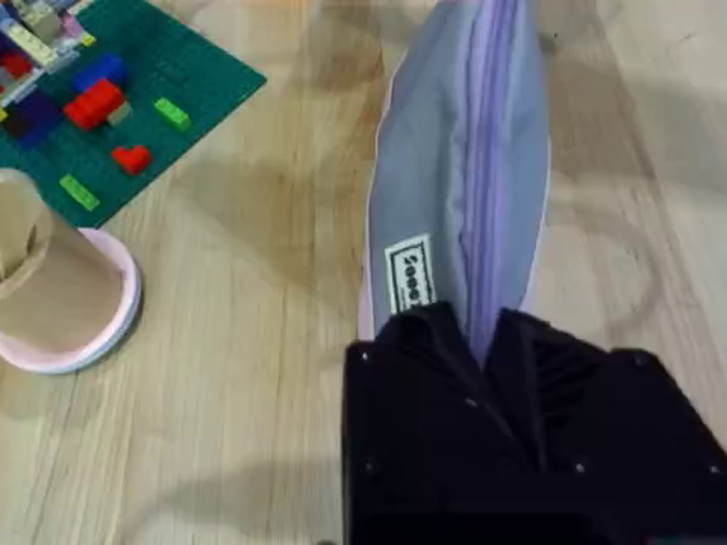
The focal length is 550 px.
Is the distance from the camera to pixel [277, 329] greater than the distance to pixel [8, 295]? True or false?
true
For my depth test, please say which of pixel [685, 289] and pixel [232, 174] is the farther object. Use a full sentence.
Comparing pixel [685, 289] with pixel [232, 174], the object at greater depth is pixel [232, 174].
Need the farther of pixel [146, 351] and pixel [52, 84] from the camera. Use a full sentence.
Of pixel [146, 351] and pixel [52, 84], the camera is farther from pixel [52, 84].
What distance is pixel [188, 74] from the camera at (cm)? Use a full sentence.
Measured from the camera, pixel [188, 74] is 35.4 cm away.
Give the 3D distance separating pixel [188, 74] and pixel [52, 84]. Use cm. Use a full sentence.
Taking depth into account, pixel [188, 74] and pixel [52, 84] are 8.1 cm apart.
how far is pixel [277, 329] from pixel [146, 351] in real life
Use cm. Use a full sentence.
The real-world distance between pixel [146, 351] and pixel [277, 329] is approximately 6.9 cm.
how far is it pixel [8, 295] to pixel [232, 174]
Use cm. Use a full sentence.
Pixel [232, 174] lies at a distance from pixel [8, 295] of about 14.1 cm.
